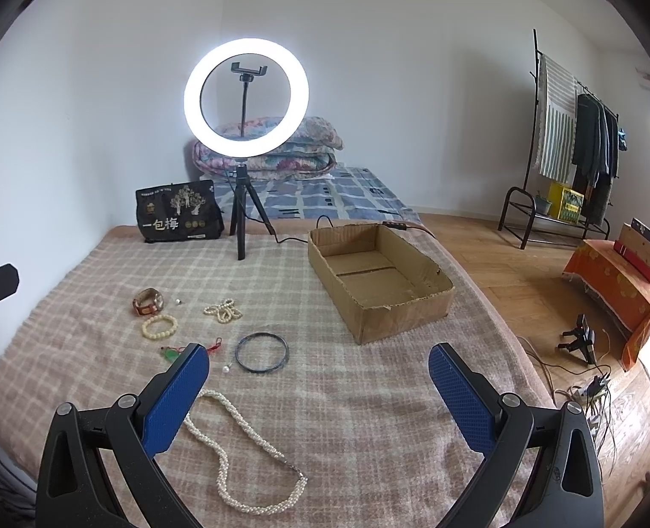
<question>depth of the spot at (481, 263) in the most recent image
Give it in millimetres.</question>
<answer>1241 mm.</answer>
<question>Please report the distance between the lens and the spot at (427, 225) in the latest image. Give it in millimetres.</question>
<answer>1671 mm.</answer>
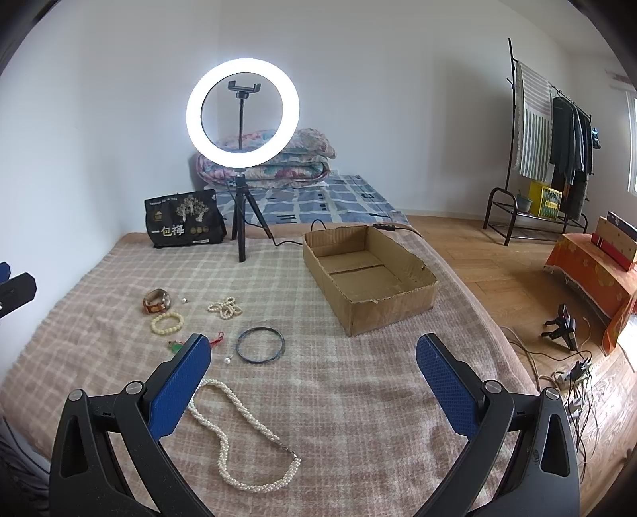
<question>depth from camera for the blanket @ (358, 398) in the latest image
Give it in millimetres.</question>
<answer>256 mm.</answer>
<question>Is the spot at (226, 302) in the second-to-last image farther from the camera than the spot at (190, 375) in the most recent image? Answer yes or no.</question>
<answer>Yes.</answer>
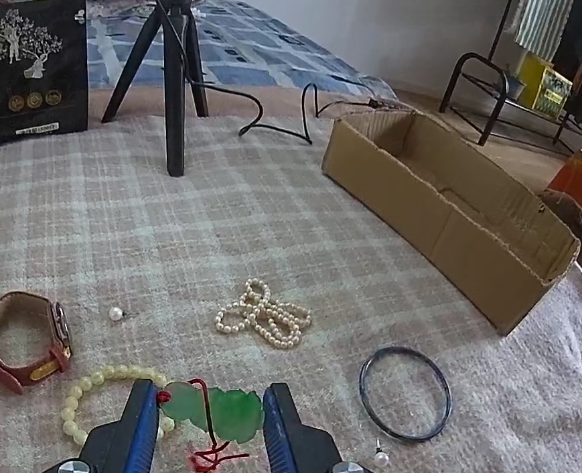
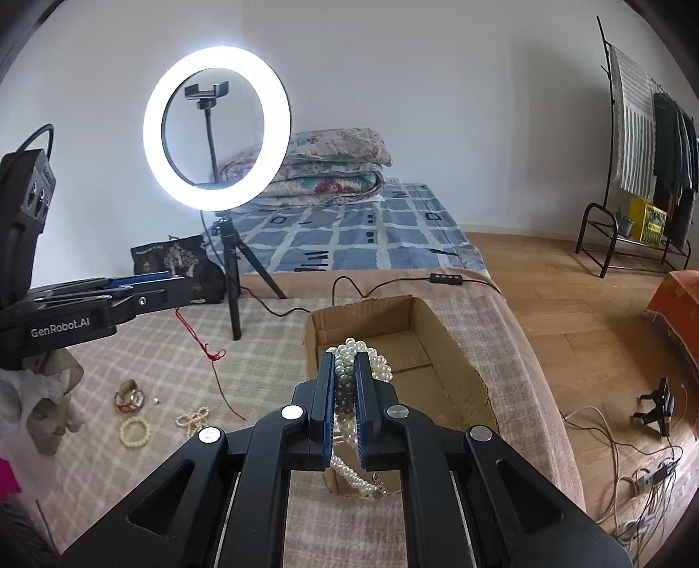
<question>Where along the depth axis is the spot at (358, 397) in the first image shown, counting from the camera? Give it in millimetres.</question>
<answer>269 mm.</answer>
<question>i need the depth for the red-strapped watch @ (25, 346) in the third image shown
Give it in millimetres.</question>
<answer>197 mm.</answer>
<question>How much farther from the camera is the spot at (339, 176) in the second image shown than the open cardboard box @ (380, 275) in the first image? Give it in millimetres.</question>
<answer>1121 mm.</answer>
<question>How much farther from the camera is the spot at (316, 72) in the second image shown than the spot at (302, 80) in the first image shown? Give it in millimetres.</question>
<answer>907 mm.</answer>
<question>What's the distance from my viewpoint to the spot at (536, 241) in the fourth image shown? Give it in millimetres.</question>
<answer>1421 mm.</answer>
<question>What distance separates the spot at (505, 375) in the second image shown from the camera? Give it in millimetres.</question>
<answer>249 mm.</answer>
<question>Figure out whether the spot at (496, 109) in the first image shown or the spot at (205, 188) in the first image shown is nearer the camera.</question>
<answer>The spot at (205, 188) in the first image shown.</answer>
